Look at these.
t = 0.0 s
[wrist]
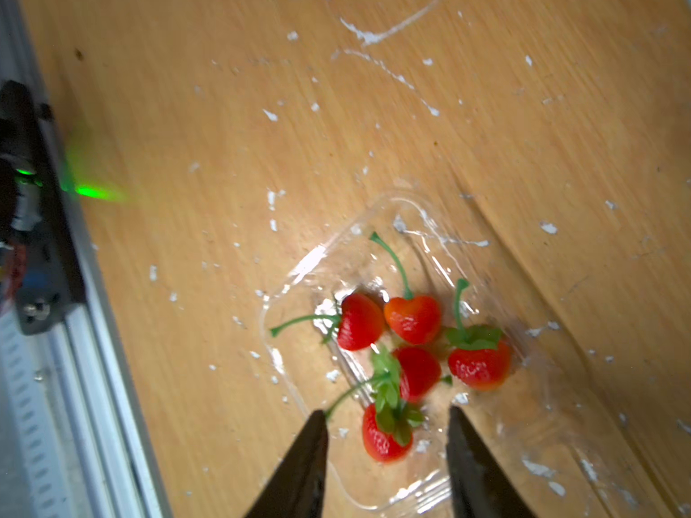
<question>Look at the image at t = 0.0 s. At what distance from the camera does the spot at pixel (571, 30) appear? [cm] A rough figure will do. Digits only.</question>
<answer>13</answer>
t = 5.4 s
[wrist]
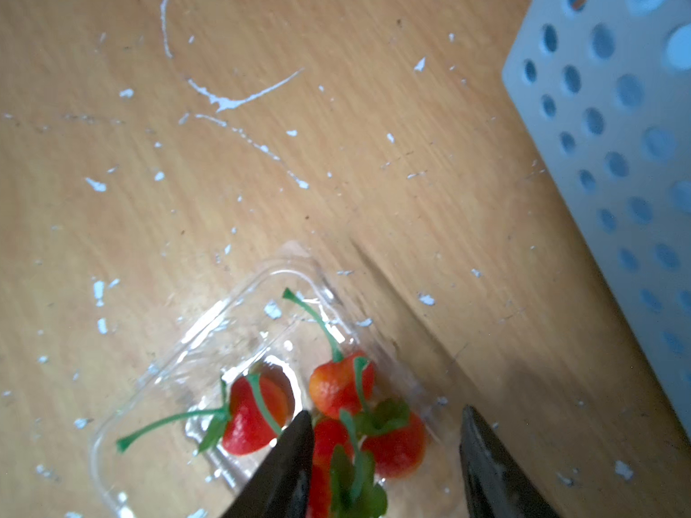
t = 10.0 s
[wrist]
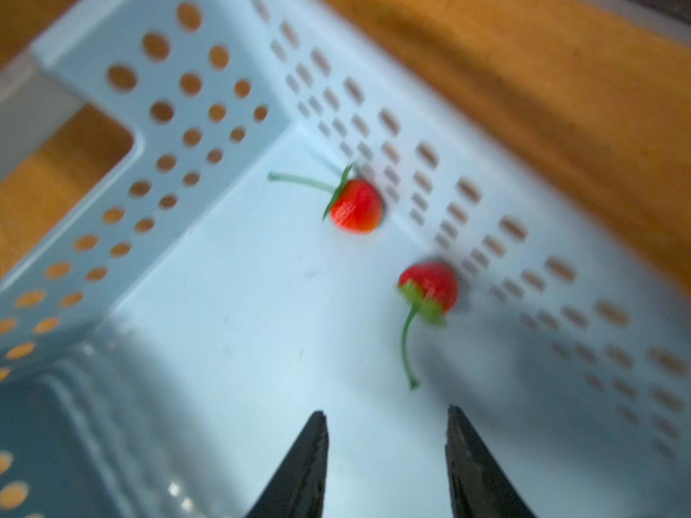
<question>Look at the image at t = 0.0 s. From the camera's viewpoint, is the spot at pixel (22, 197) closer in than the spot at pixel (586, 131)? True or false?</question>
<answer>false</answer>
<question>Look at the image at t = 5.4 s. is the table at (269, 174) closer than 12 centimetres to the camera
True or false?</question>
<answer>false</answer>
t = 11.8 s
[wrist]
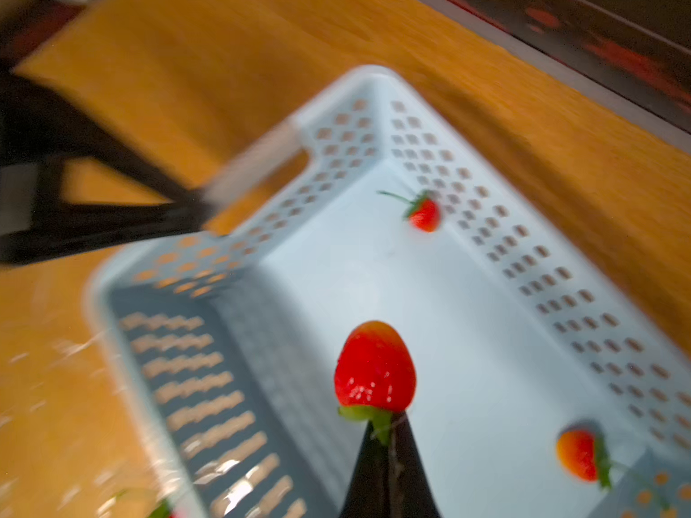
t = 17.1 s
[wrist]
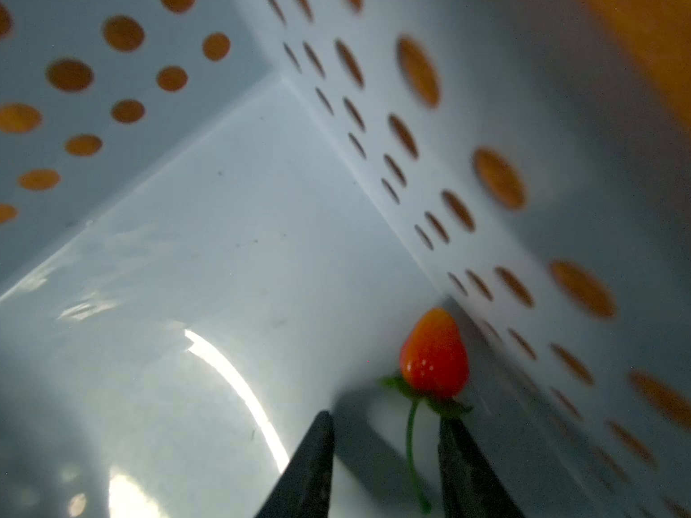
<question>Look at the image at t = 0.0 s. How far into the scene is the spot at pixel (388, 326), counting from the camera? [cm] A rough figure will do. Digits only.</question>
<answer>16</answer>
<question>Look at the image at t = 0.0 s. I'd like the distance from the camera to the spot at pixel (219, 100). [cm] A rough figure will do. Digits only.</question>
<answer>22</answer>
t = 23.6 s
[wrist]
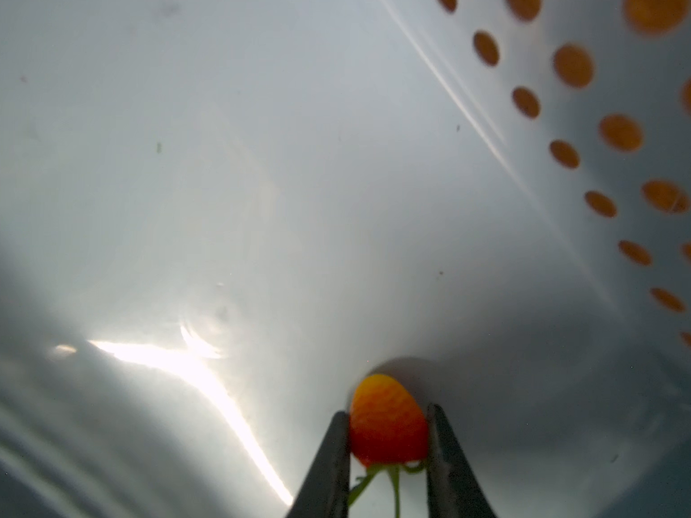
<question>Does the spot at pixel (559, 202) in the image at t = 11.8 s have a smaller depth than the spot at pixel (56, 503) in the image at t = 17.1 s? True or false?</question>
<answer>false</answer>
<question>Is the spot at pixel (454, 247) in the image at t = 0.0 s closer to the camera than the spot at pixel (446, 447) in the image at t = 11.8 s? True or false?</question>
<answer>true</answer>
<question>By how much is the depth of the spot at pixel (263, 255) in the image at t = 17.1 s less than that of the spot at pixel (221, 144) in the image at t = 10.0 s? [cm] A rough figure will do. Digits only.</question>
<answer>4</answer>
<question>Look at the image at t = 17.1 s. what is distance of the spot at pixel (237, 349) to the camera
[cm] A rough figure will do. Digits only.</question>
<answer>11</answer>
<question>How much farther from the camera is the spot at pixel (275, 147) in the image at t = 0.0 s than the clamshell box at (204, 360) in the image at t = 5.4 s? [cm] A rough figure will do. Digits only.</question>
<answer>5</answer>
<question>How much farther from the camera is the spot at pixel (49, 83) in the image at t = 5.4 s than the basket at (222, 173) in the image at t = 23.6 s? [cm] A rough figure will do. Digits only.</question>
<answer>8</answer>
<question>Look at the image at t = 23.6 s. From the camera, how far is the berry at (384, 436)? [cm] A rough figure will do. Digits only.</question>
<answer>8</answer>
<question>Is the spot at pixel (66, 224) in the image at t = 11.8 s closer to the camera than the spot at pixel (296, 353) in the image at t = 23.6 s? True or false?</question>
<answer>false</answer>
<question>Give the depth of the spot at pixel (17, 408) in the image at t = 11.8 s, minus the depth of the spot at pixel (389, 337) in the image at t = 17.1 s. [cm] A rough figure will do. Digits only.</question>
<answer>17</answer>
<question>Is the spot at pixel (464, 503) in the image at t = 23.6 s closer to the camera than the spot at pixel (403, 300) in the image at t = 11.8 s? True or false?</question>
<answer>true</answer>
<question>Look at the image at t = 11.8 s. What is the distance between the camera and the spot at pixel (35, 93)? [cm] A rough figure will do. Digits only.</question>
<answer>12</answer>
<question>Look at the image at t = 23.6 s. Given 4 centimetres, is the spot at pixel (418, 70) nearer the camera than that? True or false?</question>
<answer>false</answer>
